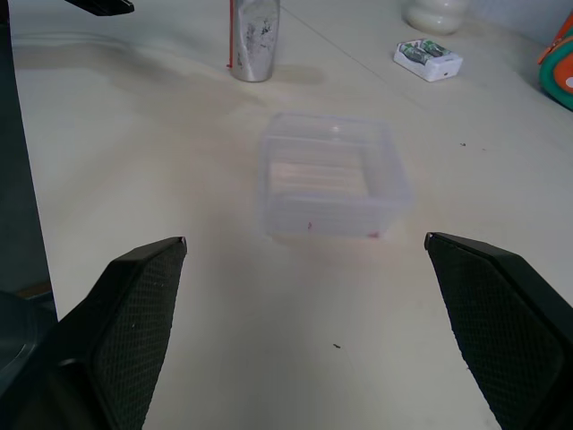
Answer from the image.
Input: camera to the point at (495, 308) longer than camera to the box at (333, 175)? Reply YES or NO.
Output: NO
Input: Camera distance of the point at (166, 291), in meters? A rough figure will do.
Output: 0.09m
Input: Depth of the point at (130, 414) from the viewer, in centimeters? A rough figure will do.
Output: 6cm
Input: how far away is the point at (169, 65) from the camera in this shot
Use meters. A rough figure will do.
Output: 0.41m
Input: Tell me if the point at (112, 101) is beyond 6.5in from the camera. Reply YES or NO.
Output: YES
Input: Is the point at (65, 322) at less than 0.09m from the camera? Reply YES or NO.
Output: YES
